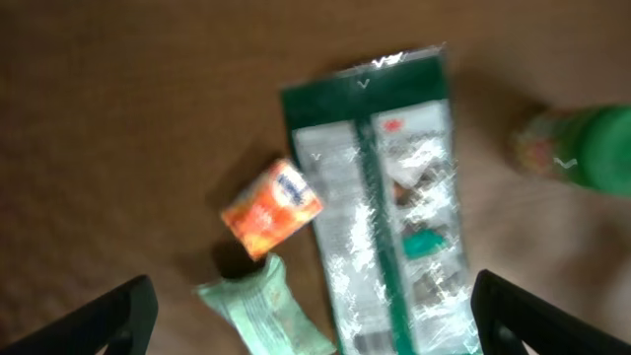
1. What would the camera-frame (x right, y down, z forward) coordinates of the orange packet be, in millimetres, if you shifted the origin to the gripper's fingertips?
(-30, -11, 156)
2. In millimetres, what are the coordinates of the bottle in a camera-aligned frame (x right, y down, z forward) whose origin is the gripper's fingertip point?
(187, -59, 135)
